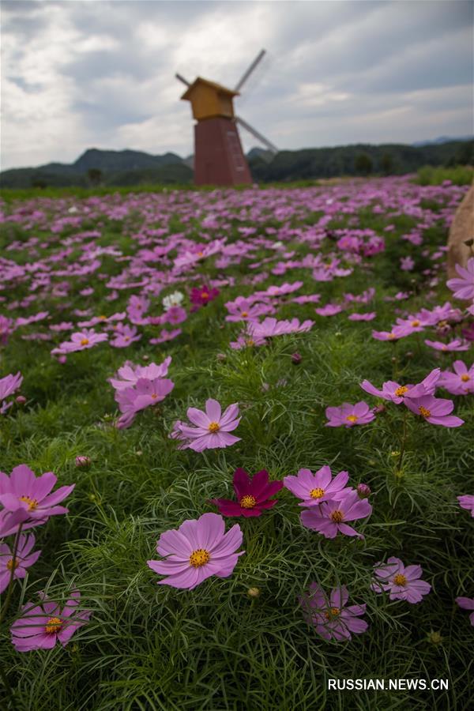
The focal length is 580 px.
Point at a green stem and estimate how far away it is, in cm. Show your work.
Location: (403, 442)
Edges: (399, 471), (406, 411)
Apparent span = √((406 - 399)² + (471 - 411)²) = 60 px
True span ≈ 6.2 cm
Depth = focal length × true span / apparent span = 580 × 6.2 / 60 = 59.9 cm
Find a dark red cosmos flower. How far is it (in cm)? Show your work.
Location: (249, 494)
Edges: (219, 509), (281, 481)
Apparent span = √((281 - 219)² + (509 - 481)²) = 68 px
True span ≈ 6.7 cm
Depth = focal length × true span / apparent span = 580 × 6.7 / 68 = 57.1 cm
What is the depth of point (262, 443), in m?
0.633
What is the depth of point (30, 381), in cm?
84.8
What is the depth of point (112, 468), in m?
0.648
